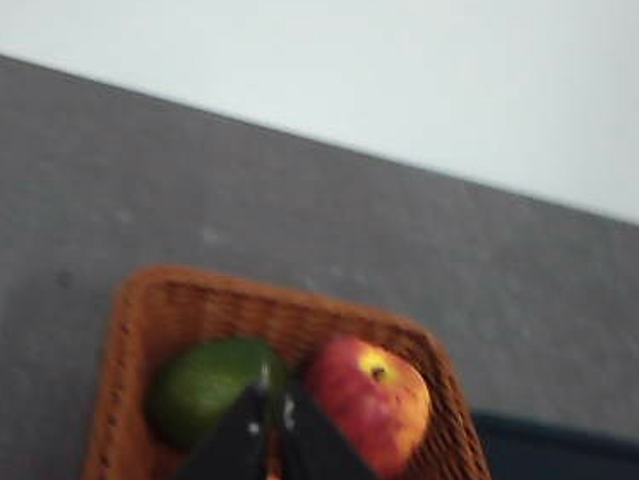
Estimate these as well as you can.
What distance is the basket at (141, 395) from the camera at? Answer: 39.0 cm
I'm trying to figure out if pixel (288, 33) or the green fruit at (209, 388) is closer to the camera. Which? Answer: the green fruit at (209, 388)
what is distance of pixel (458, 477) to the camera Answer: 40.4 cm
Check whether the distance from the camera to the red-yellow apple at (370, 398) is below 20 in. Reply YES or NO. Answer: YES
